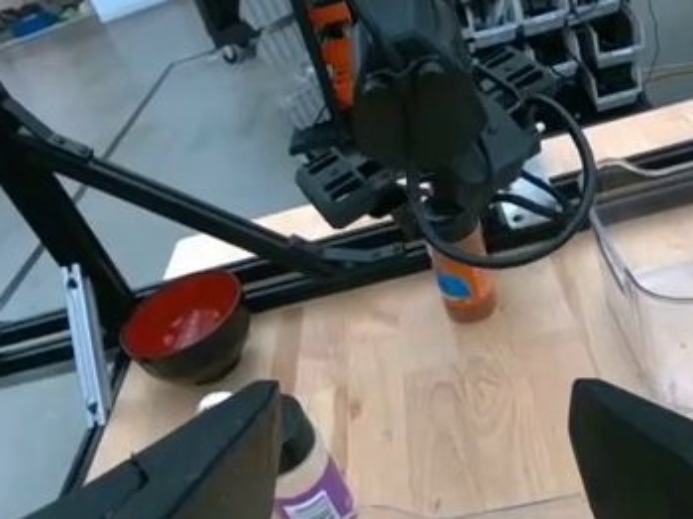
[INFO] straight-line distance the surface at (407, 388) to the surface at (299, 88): 2456 millimeters
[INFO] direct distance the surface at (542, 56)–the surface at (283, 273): 1748 millimeters
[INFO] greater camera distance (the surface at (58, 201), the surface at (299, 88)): the surface at (299, 88)
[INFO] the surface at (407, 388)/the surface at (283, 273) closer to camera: the surface at (407, 388)
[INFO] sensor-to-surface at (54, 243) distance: 600 millimeters
